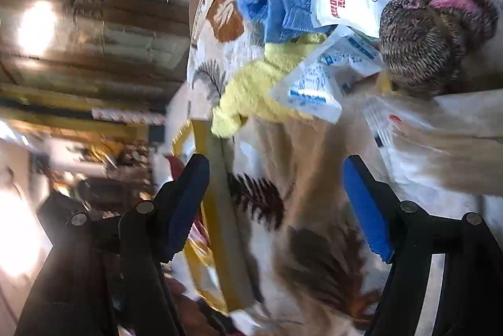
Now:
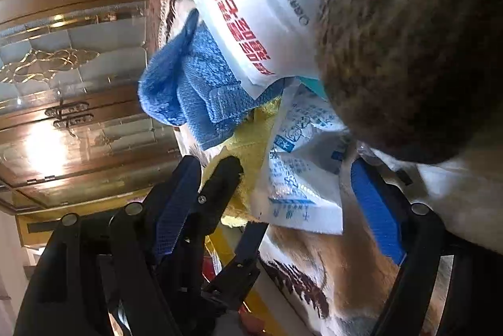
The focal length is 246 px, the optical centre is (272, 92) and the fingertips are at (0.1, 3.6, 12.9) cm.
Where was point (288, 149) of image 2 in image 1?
[328, 62]
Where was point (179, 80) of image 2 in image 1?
out of view
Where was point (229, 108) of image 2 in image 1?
[297, 23]
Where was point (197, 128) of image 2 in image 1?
[272, 25]
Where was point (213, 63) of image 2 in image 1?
out of view
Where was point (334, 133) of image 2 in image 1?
[354, 71]
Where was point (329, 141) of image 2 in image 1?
[348, 74]
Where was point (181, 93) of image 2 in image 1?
out of view
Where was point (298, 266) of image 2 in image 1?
[269, 177]
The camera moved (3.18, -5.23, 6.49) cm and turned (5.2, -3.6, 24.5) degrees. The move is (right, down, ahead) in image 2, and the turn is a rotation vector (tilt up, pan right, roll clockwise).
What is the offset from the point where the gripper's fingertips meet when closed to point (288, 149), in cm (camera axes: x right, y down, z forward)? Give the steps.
Same point in image 1: (328, 62)
Lens distortion: small
With the camera's turn undone = (328, 62) rotated by (-5.2, 3.6, -24.5) degrees = (330, 60)
Shift in y = 60 - 149 = -89 px
Pixels from centre = 60 - 92 = -32 px
Depth = (focal length · move down - pixels from centre · move ahead) / shift = (246 · (-5.23) - (-32) · 6.49) / (-89) = (-1286.58 - (-207.68)) / (-89) = -1078.9 / (-89) = 12.1 cm
Right of the camera = (x - centre x) · depth / focal length = (288 - 272) · 12.1 / 246 = 0.8 cm
Down from the camera = (y - centre y) · depth / focal length = (149 - 92) · 12.1 / 246 = 2.8 cm
From the fingertips = (right, down, depth) - fingertips = (0.8, 2.8, 12.1) - (0.1, 3.6, 12.9) = (0.7, -0.8, -0.8) cm
Is that point where the fingertips would close? yes
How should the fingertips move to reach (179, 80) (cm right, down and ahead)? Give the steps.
Same point in image 1: out of view, so can't triangulate
Estimated depth ≈ 12.5 cm
Right of the camera ≈ -5.0 cm
Down from the camera ≈ -0.7 cm
From the fingertips = (right, down, depth) - fingertips = (-5.0, -0.7, 12.5) - (0.1, 3.6, 12.9) = (-5.1, -4.3, -0.4) cm
Is that point where the fingertips would close? no
